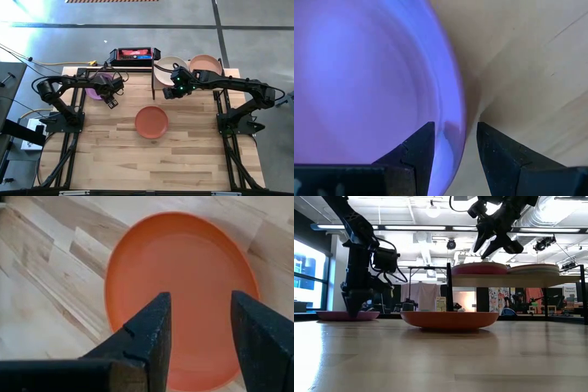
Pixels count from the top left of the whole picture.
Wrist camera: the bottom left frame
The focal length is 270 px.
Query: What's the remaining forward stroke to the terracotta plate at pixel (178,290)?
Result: 7.5 in
